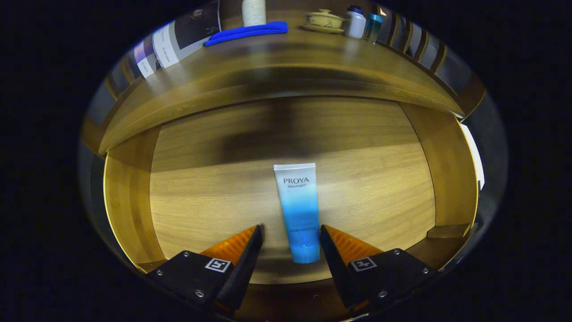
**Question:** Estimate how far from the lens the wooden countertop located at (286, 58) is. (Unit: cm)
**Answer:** About 8.0 centimeters

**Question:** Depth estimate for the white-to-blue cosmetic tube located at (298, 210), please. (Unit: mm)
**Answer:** About 139 millimeters

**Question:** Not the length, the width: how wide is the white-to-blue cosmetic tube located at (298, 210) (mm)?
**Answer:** About 37 millimeters

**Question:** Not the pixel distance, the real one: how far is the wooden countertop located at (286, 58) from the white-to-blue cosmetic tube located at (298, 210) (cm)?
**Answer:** About 15.5 centimeters

